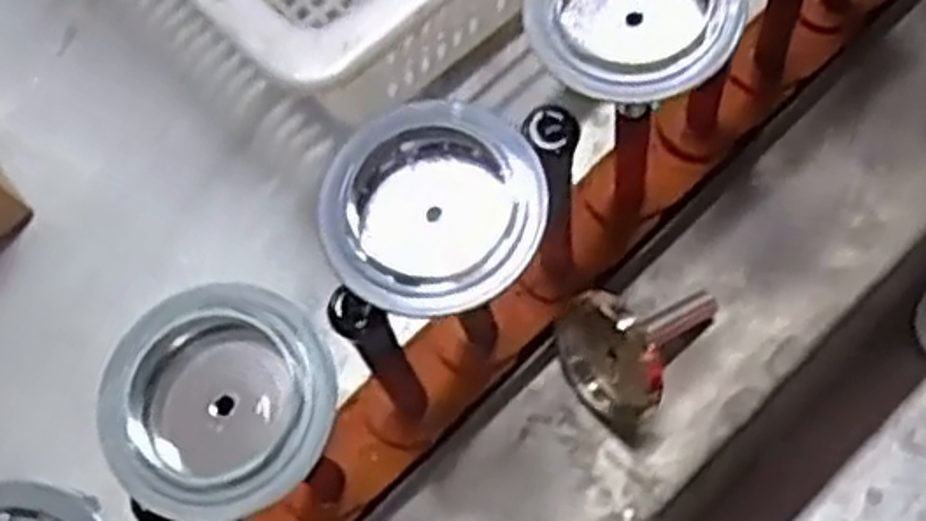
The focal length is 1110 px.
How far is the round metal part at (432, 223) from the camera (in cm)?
40.3
